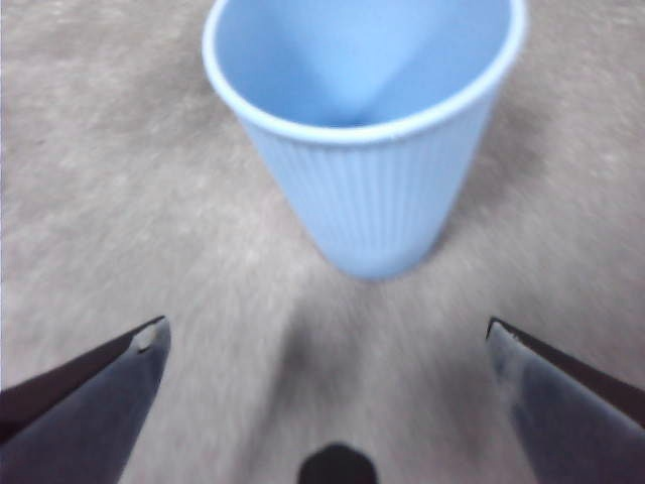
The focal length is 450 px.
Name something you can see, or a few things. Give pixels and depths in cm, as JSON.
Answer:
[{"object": "cup", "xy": [368, 132], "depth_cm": 9.8}]

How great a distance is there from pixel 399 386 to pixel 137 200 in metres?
0.156

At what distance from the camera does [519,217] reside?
7.84 inches

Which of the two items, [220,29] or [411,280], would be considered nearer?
[220,29]

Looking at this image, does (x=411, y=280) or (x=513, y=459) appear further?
(x=411, y=280)

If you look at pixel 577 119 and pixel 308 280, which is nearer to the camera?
pixel 308 280

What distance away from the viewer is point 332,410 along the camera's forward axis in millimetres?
170

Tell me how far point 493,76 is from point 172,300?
0.159m

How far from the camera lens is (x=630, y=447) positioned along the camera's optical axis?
8.0 cm

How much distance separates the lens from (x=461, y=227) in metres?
0.200

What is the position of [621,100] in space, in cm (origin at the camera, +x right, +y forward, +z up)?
(14.2, 22.2, 6.8)

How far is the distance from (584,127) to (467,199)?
0.226 feet

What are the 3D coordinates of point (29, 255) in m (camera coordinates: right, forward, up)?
(-0.146, 0.221, -0.007)

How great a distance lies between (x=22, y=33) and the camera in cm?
30.9

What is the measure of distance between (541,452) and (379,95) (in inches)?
5.17

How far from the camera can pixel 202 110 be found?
0.254 meters

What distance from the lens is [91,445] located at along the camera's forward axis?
0.306ft

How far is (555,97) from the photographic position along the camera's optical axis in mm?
228
